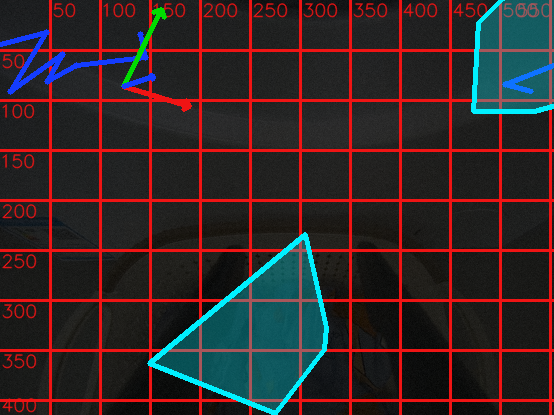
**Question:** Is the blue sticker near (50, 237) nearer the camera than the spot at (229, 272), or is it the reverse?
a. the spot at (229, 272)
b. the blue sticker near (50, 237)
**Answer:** a

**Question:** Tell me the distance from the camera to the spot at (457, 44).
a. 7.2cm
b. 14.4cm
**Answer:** b

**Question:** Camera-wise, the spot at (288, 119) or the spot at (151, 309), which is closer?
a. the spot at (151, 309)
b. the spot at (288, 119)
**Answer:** b

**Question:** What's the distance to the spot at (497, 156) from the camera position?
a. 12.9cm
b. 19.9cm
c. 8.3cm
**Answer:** b

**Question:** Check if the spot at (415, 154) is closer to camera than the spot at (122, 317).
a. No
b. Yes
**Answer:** b

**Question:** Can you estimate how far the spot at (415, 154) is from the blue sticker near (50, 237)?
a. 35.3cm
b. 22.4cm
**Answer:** a

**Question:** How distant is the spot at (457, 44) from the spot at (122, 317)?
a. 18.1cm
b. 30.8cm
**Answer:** b

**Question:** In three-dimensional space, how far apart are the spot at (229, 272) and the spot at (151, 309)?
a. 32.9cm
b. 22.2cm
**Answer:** b

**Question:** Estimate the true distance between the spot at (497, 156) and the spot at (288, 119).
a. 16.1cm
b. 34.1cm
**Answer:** a

